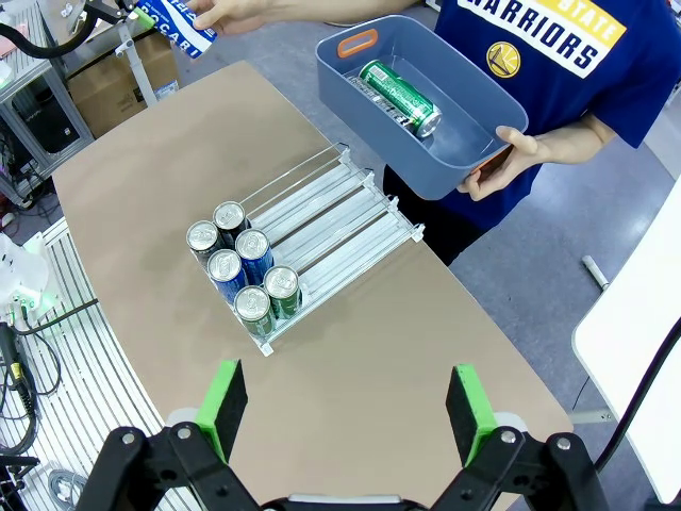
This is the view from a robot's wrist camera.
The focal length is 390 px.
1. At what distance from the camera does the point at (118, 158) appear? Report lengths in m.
It's roughly 0.773 m from the lens.
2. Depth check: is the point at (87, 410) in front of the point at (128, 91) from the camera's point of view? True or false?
True
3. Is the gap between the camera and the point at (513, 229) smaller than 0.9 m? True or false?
False
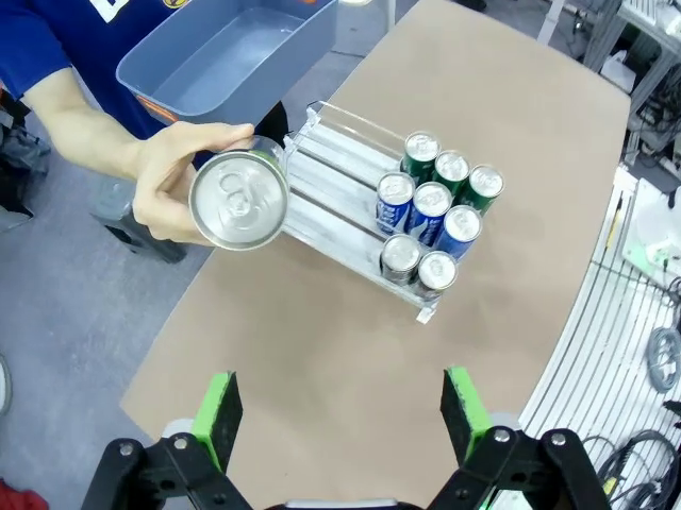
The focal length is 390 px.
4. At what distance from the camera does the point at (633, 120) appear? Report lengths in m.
It's roughly 1.495 m from the lens.
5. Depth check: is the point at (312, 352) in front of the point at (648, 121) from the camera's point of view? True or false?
True
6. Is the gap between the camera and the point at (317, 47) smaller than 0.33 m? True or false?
False
